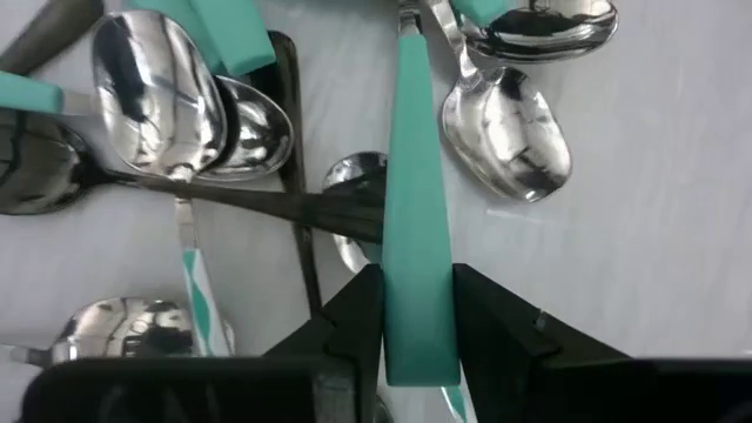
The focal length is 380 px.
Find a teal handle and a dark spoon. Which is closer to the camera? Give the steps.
Teal handle: at (418, 328), depth ≈ 8.9 cm
Dark spoon: at (51, 170), depth ≈ 13.4 cm
Depths: 8.9 < 13.4
Closer to the camera: teal handle
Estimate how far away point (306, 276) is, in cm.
14.7
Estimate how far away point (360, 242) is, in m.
0.142
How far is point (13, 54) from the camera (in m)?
0.145
